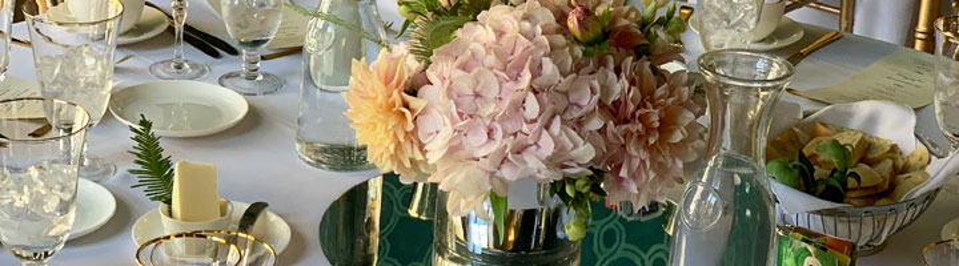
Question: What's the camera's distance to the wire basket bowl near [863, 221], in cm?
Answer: I'd estimate 205.2cm.

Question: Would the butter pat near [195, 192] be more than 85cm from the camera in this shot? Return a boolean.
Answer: True

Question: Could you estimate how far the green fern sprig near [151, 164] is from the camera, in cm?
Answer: I'd say 211.7cm.

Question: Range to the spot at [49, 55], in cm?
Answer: I'd estimate 215.4cm.

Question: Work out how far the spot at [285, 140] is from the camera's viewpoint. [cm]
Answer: 238.2cm.

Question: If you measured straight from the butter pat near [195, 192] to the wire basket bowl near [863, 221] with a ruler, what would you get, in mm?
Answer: Looks like 701mm.

